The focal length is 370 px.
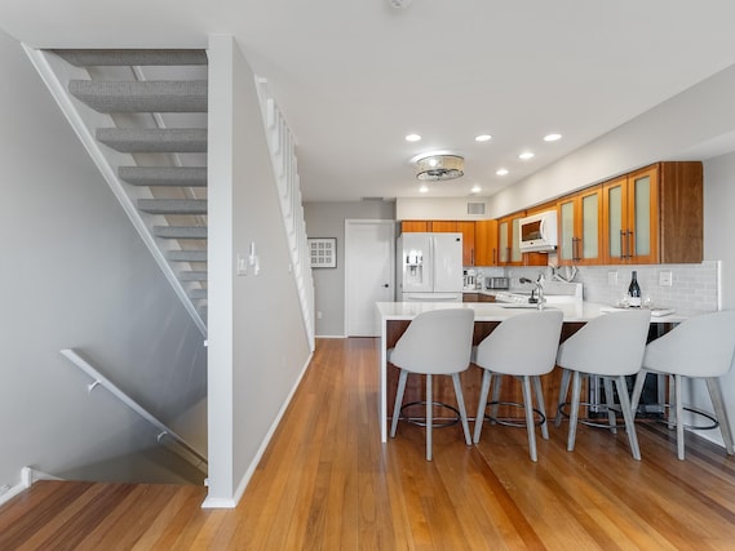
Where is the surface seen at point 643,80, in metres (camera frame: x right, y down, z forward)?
(1.73, -1.22, 2.39)

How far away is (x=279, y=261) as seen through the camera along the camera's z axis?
3.02m

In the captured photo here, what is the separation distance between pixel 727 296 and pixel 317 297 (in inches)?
196

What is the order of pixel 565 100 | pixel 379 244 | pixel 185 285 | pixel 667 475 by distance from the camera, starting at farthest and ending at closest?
pixel 379 244
pixel 185 285
pixel 565 100
pixel 667 475

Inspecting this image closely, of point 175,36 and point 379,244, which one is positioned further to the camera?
point 379,244

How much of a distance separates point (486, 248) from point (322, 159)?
3.01 m

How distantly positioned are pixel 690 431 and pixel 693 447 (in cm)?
30

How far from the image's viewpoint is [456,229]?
5703 millimetres

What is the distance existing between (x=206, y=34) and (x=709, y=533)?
337 centimetres

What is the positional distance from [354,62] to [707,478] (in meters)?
3.11

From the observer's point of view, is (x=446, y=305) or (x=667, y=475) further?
(x=446, y=305)

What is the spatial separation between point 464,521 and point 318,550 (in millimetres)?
688

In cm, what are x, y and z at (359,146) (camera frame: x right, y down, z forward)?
(-8, -124, 352)

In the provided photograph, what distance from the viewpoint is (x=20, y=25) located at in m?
1.72

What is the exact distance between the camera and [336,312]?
6328mm

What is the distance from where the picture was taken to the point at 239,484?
1.90m

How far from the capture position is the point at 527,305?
3.34 meters

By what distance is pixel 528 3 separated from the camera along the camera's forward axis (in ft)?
5.57

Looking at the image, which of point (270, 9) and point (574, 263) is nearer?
point (270, 9)

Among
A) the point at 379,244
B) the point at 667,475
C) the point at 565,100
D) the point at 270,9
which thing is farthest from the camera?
the point at 379,244

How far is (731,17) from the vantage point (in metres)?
1.84

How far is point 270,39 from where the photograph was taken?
6.27 ft

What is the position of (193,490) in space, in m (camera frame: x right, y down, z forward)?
(-0.94, 1.16, 1.93)
